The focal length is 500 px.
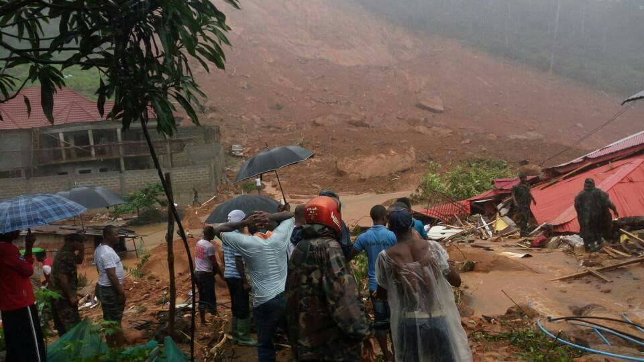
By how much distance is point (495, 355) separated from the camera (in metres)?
4.64

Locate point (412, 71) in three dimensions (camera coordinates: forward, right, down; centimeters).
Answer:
(5144, 937, -1139)

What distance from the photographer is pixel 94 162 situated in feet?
86.8

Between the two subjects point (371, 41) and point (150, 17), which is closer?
point (150, 17)

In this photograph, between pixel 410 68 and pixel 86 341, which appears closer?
pixel 86 341

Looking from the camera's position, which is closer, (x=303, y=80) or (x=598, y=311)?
(x=598, y=311)

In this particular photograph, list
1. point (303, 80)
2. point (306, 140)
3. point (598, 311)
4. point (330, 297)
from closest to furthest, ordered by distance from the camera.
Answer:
point (330, 297) < point (598, 311) < point (306, 140) < point (303, 80)

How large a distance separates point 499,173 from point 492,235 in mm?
8912

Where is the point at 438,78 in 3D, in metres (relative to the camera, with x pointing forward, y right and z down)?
(51.25, 12.05, -10.59)

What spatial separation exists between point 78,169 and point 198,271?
76.0 feet

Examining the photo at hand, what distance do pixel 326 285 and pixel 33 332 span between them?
2888mm

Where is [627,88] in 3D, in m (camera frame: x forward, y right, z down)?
(53.97, 33.30, -10.13)

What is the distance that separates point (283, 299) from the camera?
154 inches

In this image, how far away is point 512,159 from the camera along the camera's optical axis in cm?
3098

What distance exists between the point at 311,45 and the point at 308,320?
53.9 meters

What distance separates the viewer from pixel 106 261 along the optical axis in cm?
505

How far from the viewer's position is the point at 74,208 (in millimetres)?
5098

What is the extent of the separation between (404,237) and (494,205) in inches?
478

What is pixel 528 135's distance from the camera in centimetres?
3819

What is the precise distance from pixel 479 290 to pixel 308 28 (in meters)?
53.5

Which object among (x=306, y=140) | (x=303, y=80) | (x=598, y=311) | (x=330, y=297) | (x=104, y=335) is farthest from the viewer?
(x=303, y=80)

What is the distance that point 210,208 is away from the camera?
873 inches

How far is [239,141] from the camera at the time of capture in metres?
34.6
